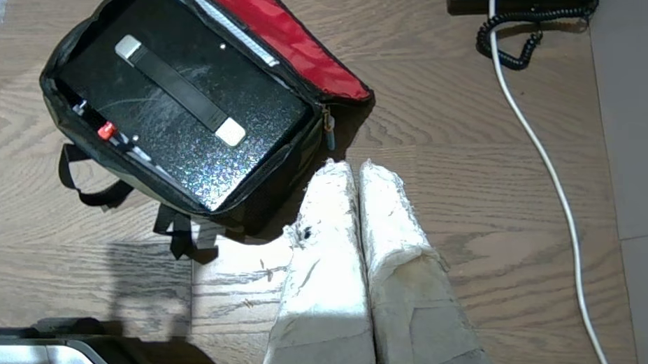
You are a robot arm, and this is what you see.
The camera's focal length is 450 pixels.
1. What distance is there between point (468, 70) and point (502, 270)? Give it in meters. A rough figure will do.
about 0.31 m
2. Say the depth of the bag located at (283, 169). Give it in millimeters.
about 532 mm
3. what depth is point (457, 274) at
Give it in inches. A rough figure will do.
about 25 in
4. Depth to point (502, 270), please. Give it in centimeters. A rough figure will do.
about 64 cm
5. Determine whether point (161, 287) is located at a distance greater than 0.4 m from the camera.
yep
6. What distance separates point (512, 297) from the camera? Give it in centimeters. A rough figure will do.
about 63 cm
